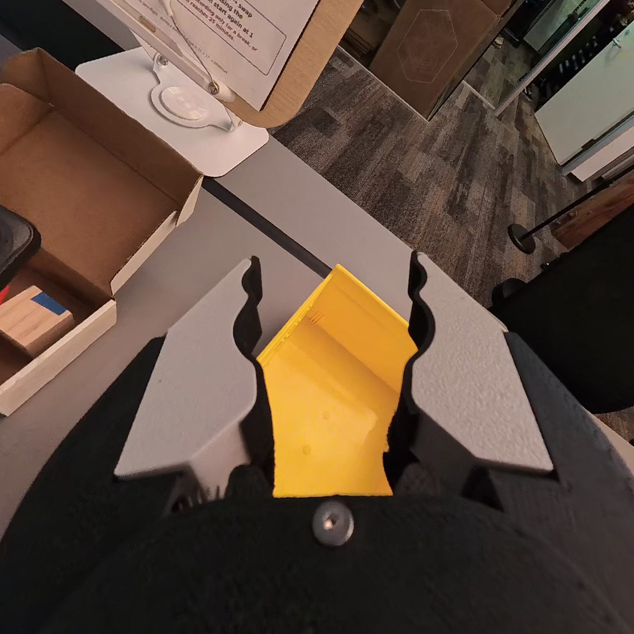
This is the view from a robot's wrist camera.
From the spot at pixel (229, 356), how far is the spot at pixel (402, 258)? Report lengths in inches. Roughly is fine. Roughly 21 in in a straight line.
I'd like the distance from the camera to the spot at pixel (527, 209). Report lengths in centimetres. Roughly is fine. Around 251 cm.
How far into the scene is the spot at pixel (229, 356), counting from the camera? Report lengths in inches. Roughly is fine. Around 3 in.
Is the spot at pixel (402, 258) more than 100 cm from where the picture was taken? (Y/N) N
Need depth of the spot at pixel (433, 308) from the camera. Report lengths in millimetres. I'd say 99 mm.
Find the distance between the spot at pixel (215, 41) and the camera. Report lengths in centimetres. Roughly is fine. Maybe 32 cm.
